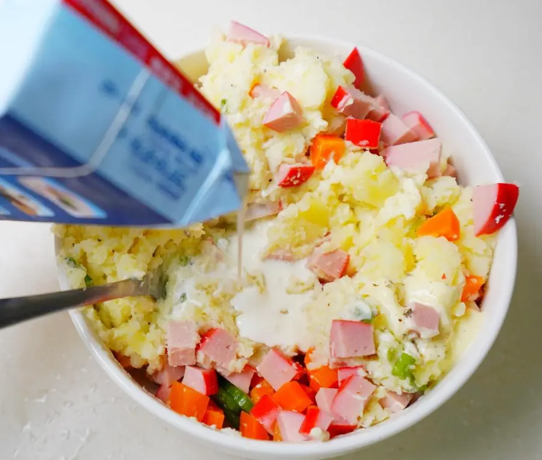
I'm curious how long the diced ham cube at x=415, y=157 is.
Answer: The true length of the diced ham cube at x=415, y=157, not its pixel size, is 23 mm.
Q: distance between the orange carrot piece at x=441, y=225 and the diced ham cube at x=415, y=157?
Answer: The Euclidean distance from the orange carrot piece at x=441, y=225 to the diced ham cube at x=415, y=157 measures 33 mm.
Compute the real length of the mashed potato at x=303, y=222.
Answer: Based on the photo, the length of the mashed potato at x=303, y=222 is estimated at 164 mm.
